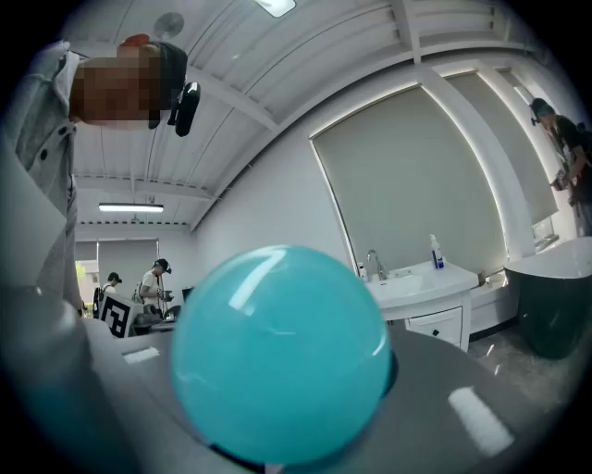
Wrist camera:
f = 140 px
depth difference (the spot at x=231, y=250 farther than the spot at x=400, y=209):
1.2 m.
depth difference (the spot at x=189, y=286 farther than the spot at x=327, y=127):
1.7 m.
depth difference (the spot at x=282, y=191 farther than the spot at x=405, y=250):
0.6 m.
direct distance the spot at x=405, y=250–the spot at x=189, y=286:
4.4 m.
